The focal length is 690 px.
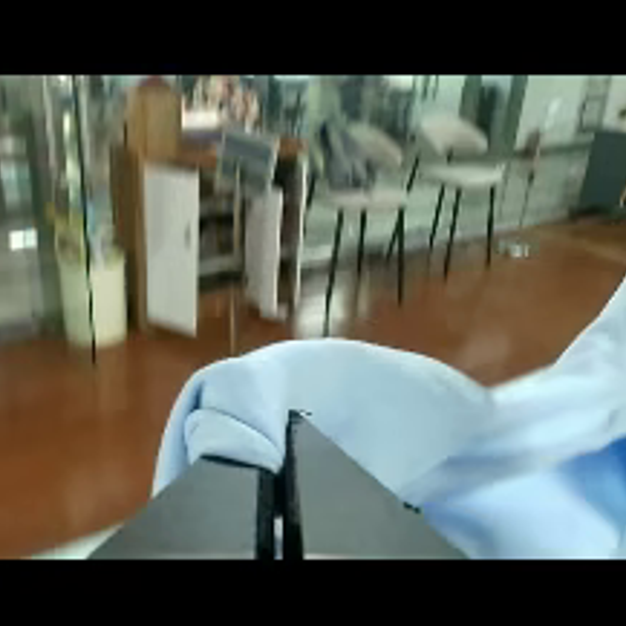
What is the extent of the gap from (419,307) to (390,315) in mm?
201

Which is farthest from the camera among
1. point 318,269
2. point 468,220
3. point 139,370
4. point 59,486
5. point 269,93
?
point 468,220

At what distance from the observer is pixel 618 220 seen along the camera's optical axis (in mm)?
4835

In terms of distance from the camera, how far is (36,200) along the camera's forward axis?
2455mm

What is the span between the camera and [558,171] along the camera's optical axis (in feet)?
14.93

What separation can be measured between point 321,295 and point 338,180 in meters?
0.54

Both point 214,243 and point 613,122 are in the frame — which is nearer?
point 214,243

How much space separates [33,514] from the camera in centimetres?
169.8

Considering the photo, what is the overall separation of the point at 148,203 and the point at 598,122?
3.30 metres

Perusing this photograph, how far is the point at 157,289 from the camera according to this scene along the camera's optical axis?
268.9 cm

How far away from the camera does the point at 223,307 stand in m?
2.98

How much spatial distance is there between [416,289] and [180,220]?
137.7 centimetres

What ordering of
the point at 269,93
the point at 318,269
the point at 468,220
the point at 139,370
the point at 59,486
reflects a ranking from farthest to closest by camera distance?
the point at 468,220 → the point at 318,269 → the point at 269,93 → the point at 139,370 → the point at 59,486

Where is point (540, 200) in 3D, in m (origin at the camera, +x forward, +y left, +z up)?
(4.548, -1.470, 0.727)

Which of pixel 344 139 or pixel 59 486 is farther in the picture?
pixel 344 139

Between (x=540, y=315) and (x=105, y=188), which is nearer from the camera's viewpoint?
(x=105, y=188)

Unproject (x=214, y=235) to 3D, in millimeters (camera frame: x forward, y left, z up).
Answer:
(2890, 410, 326)

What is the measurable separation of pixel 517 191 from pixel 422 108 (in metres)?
1.10

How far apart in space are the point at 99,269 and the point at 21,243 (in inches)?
11.67

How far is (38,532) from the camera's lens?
164.5cm

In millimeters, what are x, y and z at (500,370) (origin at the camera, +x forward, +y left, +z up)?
(2757, -739, -228)

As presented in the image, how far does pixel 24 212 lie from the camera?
2.46 meters

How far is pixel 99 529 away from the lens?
168.7 centimetres
